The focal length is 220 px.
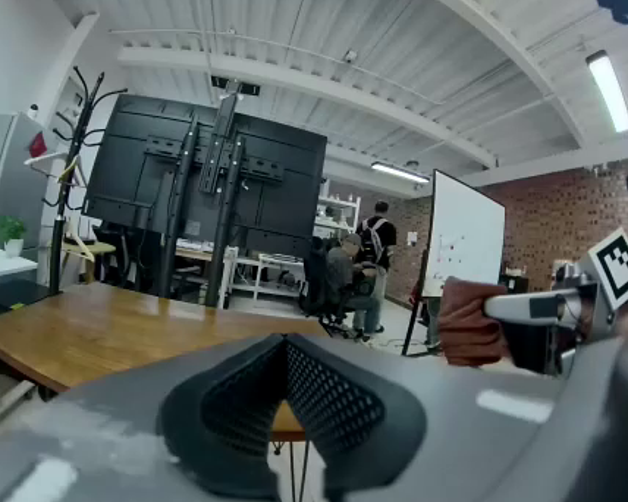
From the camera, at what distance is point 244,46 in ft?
4.985

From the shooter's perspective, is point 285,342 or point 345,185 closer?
point 285,342

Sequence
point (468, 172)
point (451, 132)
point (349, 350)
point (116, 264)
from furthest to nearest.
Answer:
point (468, 172)
point (451, 132)
point (116, 264)
point (349, 350)

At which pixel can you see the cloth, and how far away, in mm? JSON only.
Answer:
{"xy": [471, 322], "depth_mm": 211}

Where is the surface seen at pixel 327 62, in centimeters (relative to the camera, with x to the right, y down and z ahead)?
(20.5, -179.7, 171.0)

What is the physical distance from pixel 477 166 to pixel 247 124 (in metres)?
3.962

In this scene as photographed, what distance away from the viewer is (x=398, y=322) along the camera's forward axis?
11.255 feet

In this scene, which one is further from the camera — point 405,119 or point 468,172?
point 468,172

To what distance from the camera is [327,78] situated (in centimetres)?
194.1

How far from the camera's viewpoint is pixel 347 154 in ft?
11.538

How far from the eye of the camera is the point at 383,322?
131.32 inches

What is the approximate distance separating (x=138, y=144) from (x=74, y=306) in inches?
30.74

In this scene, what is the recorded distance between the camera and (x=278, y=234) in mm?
1027

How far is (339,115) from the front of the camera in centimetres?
260.9

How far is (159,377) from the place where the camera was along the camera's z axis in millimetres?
59

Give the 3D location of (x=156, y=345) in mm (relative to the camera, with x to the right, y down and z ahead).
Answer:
(-395, 260, 471)

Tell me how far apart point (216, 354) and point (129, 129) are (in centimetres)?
124.1

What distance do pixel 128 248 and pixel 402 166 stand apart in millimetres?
4188
